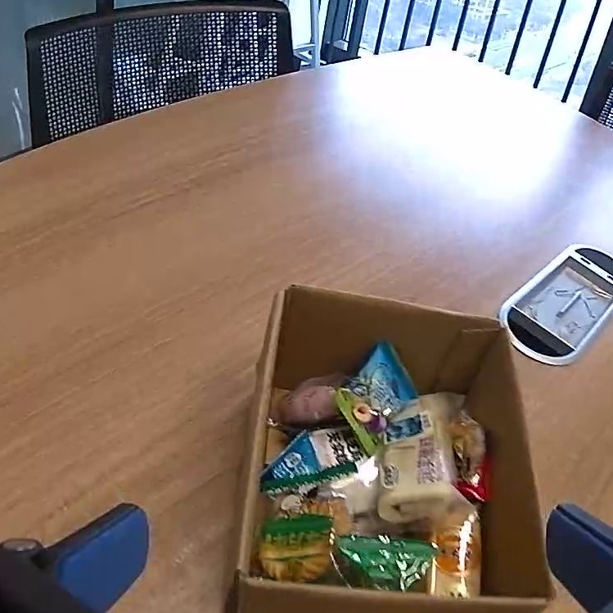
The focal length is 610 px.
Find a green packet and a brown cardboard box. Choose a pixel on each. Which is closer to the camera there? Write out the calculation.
Green packet: at (380, 561), depth ≈ 29.5 cm
Brown cardboard box: at (321, 332), depth ≈ 40.7 cm
Compare the depths: 29.5 < 40.7
Closer: green packet
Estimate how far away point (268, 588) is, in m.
0.252
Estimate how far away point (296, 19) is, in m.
2.104
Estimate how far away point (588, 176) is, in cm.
83.3
